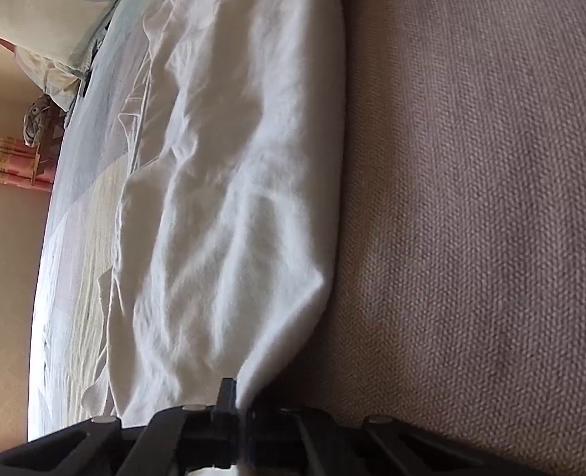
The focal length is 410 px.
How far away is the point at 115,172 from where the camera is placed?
379 mm

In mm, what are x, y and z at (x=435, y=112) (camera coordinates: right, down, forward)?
(40, -35, 107)

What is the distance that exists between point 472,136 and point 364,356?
0.217ft

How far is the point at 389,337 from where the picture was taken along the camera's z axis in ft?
0.349

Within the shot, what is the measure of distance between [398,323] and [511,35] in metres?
0.083

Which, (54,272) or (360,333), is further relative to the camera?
(54,272)

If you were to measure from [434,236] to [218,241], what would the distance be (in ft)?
0.325

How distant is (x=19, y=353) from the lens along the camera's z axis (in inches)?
73.75

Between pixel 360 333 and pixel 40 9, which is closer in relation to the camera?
pixel 360 333

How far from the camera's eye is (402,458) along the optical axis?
0.071 m

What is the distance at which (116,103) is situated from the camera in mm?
448

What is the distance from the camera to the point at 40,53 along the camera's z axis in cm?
89.7

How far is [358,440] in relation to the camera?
8.6 cm

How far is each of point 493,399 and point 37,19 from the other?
109.7cm

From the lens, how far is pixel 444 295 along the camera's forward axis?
0.314ft

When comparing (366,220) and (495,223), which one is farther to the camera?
(366,220)

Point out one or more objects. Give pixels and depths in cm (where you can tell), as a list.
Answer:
- bed (83, 228)
- white garment (228, 183): 17.9 cm

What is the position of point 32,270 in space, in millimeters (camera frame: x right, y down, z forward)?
(-1451, 148, 1981)
